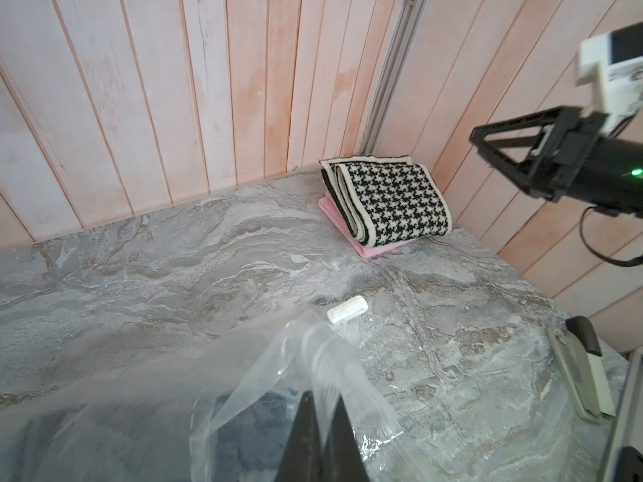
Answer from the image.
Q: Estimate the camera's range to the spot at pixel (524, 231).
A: About 58.4 cm.
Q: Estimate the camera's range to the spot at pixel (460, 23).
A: About 55.9 cm.
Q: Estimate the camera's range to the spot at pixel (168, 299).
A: About 38.9 cm.
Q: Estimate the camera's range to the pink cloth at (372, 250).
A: About 51.2 cm.
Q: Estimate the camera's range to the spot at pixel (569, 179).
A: About 24.1 cm.
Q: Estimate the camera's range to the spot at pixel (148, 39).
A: About 37.6 cm.
